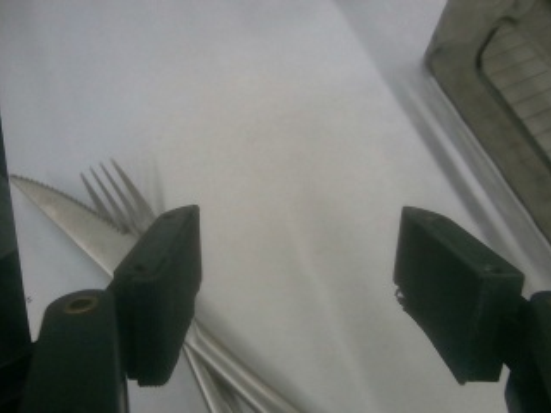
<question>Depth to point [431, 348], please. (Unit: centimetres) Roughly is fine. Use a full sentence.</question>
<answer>Point [431, 348] lies at roughly 17 centimetres from the camera.</answer>
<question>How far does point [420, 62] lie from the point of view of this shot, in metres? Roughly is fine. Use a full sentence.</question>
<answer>Point [420, 62] sits 0.22 metres from the camera.</answer>
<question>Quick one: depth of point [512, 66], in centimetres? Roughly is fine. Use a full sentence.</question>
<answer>Point [512, 66] sits 21 centimetres from the camera.</answer>
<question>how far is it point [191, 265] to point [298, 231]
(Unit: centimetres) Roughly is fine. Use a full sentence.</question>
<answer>The segment joining point [191, 265] and point [298, 231] has a length of 10 centimetres.</answer>
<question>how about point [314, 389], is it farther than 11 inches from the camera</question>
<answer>no</answer>
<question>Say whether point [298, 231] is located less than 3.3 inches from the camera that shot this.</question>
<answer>no</answer>
